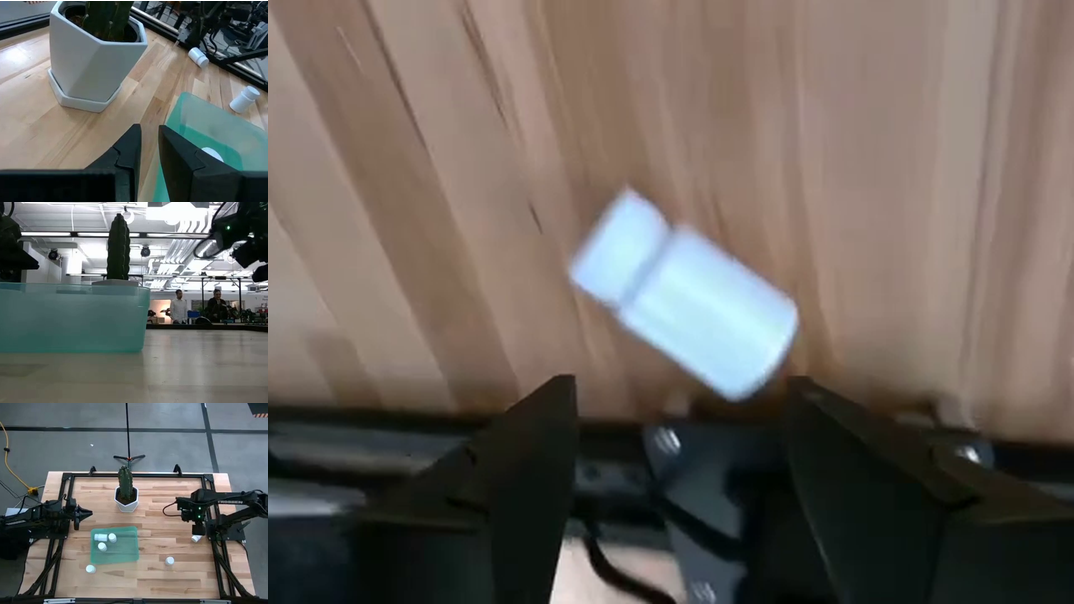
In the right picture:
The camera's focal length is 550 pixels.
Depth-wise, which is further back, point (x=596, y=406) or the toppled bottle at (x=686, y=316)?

point (x=596, y=406)

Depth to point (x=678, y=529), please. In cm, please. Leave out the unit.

22.9

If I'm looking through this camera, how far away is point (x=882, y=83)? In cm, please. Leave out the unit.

16.4

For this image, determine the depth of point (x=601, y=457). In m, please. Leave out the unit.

0.244

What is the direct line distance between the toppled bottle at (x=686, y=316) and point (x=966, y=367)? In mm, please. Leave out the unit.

114

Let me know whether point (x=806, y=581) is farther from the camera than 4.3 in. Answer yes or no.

Yes.

